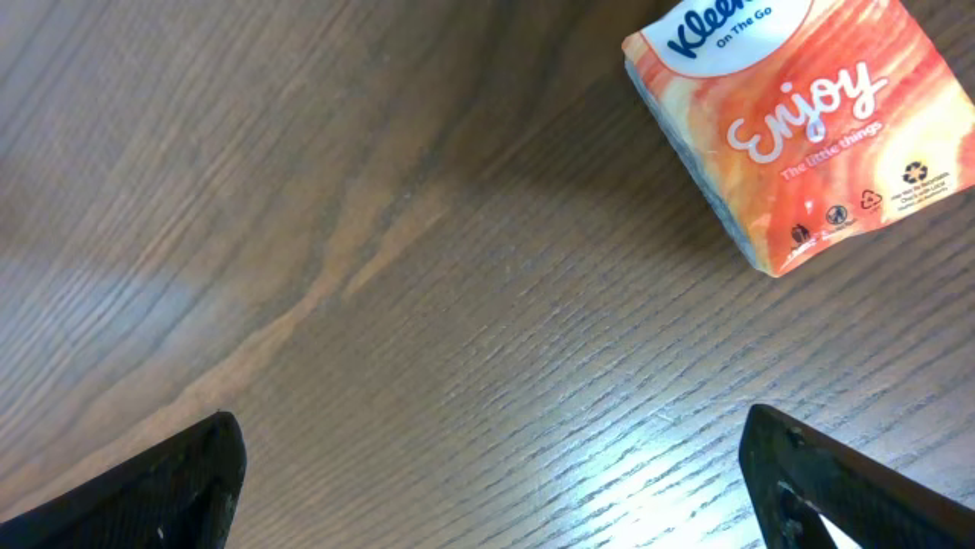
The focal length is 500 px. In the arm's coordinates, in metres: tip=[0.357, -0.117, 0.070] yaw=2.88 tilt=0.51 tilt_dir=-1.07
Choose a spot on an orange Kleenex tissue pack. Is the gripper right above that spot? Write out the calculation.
Orange Kleenex tissue pack: at (808, 99)
Spot straight below the gripper: (569, 359)
Offset right in the image ~ 0.061 m
Offset up in the image ~ 0.072 m
Image right, in the arm's axes = (cos(yaw), sin(yaw)) = (cos(2.88), sin(2.88)) = (-0.966, 0.259)
Image up, in the arm's axes = (-sin(yaw), cos(yaw)) = (-0.259, -0.966)
Move = offset right * image right + offset up * image up = 0.061 * (-0.966, 0.259) + 0.072 * (-0.259, -0.966) = (-0.078, -0.054) m
New position = tip + move = (0.357, -0.117) + (-0.078, -0.054) = (0.279, -0.171) m
Distance to move = sqrt((-0.078)**2 + (-0.054)**2) = 0.095 m
Lined up (within 0.02 m)? 0.095 >= 0.02, so no
